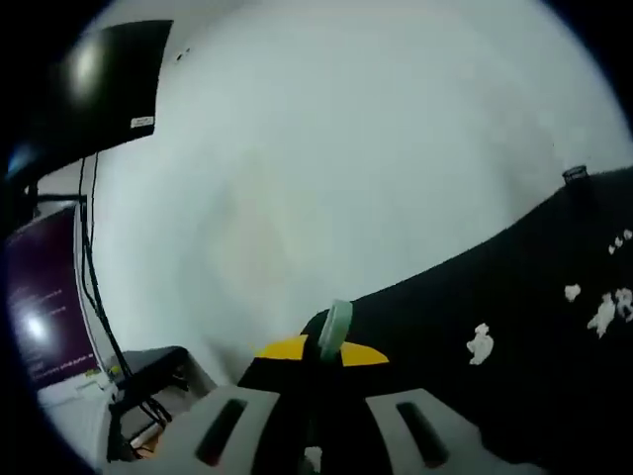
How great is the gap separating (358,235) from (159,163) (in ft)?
2.957

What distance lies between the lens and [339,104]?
51.4 centimetres

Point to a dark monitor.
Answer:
(99, 89)

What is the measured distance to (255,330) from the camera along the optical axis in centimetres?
63.4

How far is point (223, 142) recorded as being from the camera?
1.954 ft

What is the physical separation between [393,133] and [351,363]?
1.888 feet

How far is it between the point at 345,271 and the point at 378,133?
0.393 meters

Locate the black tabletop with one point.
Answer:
(514,396)

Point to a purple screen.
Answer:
(40,317)

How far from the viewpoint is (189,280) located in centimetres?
67.4

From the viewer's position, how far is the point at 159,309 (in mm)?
742

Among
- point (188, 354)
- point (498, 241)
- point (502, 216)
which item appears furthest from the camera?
point (188, 354)

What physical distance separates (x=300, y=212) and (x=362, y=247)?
19.4cm

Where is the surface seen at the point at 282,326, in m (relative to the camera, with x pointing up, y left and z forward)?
(-0.259, 0.132, 0.613)

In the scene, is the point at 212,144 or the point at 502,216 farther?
the point at 212,144

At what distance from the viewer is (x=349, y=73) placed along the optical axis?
49.5 centimetres

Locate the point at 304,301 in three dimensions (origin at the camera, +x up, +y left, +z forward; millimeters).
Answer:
(-168, 59, 590)

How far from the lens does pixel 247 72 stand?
556 millimetres

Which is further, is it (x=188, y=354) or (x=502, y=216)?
(x=188, y=354)

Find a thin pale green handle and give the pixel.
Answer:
(334, 328)

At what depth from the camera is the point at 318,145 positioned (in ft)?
1.768
